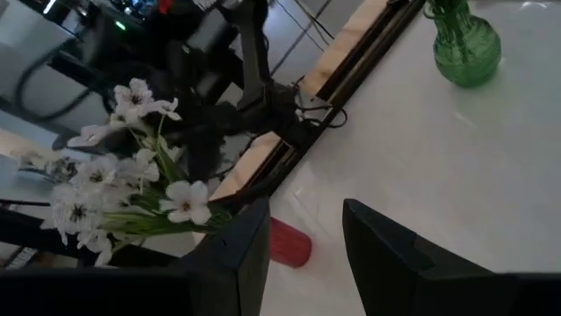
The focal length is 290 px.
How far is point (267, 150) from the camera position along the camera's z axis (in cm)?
65.3

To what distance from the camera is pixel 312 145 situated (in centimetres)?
57.8

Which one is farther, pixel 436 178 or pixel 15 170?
pixel 15 170

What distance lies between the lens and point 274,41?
2.86 meters

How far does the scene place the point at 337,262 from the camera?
1.385 ft

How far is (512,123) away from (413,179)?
0.13 meters

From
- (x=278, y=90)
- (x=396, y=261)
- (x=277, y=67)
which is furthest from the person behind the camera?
(x=277, y=67)

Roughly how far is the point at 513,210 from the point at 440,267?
1.095 feet

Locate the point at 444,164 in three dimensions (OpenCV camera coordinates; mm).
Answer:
(219, 9, 381)

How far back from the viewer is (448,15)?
330 mm

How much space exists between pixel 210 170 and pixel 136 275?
0.34 metres

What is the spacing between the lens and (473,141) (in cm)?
36.9

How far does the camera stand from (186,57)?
404mm

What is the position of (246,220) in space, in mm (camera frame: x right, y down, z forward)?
(-10, 18, 83)

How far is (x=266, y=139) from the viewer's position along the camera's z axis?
677 mm

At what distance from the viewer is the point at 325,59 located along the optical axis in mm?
673

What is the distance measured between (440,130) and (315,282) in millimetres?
286

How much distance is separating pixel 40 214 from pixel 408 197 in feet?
1.78

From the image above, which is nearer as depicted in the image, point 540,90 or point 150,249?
point 540,90

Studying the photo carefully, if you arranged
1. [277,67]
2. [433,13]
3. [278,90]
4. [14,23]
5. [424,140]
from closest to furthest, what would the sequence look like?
[433,13] < [424,140] < [278,90] < [277,67] < [14,23]

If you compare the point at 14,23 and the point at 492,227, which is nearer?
the point at 492,227

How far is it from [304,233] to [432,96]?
0.984ft

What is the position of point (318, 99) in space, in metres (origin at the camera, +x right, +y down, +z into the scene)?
(0.079, -0.120, 0.598)
